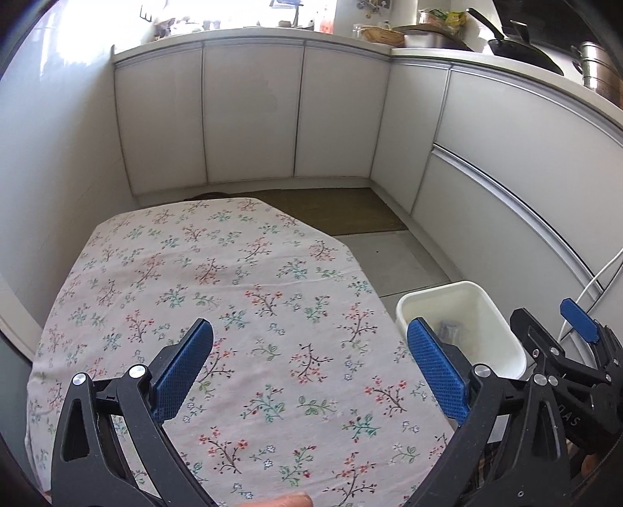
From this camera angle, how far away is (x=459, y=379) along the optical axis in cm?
6.1

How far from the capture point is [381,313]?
1.118 feet

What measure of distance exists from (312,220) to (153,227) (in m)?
0.648

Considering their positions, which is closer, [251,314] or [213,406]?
[213,406]

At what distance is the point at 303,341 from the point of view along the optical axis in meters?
0.297

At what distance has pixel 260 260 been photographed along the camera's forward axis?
0.391m

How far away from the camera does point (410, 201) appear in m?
0.900

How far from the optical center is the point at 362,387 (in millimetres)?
253

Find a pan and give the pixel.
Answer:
(524, 54)

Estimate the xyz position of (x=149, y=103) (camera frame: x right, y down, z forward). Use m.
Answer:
(-0.649, -0.604, 0.652)

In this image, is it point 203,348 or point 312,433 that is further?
point 312,433

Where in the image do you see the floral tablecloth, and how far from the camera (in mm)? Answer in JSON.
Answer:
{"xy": [218, 281], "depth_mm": 356}

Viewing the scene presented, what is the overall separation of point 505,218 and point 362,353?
0.548m

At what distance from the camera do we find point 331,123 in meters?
0.951

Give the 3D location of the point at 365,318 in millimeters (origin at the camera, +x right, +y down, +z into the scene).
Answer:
(76, 90, 331)

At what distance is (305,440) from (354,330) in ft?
0.535

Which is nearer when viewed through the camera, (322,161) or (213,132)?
(213,132)

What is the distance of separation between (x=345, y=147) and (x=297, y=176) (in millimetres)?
270

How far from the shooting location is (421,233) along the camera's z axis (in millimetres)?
906
